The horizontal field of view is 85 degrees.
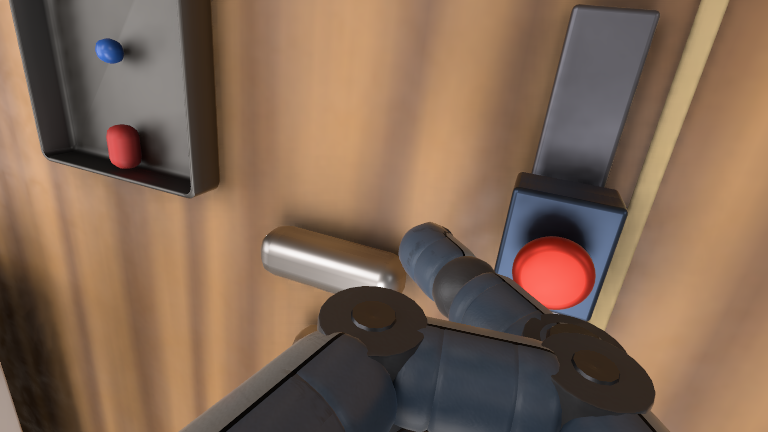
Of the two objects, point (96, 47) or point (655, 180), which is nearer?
point (655, 180)

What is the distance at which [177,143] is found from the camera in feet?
0.804

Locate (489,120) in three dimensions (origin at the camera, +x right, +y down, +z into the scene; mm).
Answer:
(46, -41, 182)

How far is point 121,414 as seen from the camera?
0.378 meters

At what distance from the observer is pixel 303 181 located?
0.226m

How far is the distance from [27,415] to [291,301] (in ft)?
1.347

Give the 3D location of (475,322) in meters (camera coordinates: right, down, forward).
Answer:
(0.021, 0.024, 0.095)

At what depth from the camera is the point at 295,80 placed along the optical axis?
20.8cm

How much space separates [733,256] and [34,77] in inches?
14.40

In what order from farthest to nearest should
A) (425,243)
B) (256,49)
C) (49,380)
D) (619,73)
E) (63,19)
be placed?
(49,380), (63,19), (256,49), (619,73), (425,243)

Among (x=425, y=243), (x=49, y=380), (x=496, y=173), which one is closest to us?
(x=425, y=243)

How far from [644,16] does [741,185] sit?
0.243 ft

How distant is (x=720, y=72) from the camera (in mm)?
149

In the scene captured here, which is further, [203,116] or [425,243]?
[203,116]

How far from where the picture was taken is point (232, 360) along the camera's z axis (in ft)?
0.976

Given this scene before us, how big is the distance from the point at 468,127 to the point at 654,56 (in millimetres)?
72

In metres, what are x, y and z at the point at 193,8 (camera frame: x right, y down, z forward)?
(-0.090, -0.098, 0.199)

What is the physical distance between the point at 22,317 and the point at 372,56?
413 millimetres

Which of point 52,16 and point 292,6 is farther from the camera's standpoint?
point 52,16

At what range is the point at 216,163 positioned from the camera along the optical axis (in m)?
0.238

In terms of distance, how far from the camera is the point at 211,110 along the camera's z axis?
22.5 centimetres

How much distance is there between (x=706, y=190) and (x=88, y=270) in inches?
15.35

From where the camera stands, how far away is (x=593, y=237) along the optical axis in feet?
0.478
